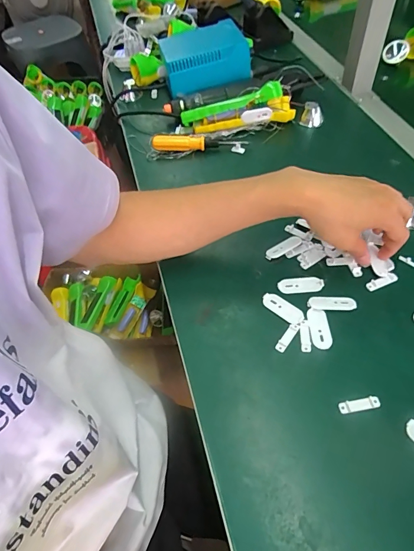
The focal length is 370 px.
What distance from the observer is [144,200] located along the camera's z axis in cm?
39.3

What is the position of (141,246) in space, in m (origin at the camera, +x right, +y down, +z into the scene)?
(-0.072, -0.031, 0.403)

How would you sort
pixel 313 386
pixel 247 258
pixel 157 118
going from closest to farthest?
1. pixel 313 386
2. pixel 247 258
3. pixel 157 118

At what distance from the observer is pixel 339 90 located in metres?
0.676

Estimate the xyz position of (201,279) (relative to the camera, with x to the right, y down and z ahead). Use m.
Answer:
(-0.007, 0.006, 0.439)

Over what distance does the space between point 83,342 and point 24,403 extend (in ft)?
0.505

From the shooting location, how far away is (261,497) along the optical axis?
0.960 ft

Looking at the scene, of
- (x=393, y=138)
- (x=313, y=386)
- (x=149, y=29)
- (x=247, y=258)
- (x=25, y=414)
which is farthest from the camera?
(x=149, y=29)

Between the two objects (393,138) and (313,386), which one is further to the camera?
(393,138)

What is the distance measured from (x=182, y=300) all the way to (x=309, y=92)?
1.505 ft

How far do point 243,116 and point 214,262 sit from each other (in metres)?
0.285

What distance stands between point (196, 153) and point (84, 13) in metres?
2.146

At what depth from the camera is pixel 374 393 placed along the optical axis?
333 millimetres

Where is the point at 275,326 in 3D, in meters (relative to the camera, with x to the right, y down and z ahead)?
(0.074, 0.055, 0.389)

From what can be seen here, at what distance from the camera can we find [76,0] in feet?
6.917

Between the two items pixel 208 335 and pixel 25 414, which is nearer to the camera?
pixel 25 414

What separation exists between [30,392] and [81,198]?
0.172 m

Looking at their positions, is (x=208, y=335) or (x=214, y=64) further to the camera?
(x=214, y=64)

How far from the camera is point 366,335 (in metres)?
0.372

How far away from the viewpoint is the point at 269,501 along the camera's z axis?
291mm

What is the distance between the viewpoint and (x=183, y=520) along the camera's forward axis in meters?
0.467

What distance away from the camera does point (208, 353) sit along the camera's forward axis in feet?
1.251

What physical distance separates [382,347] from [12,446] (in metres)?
0.335
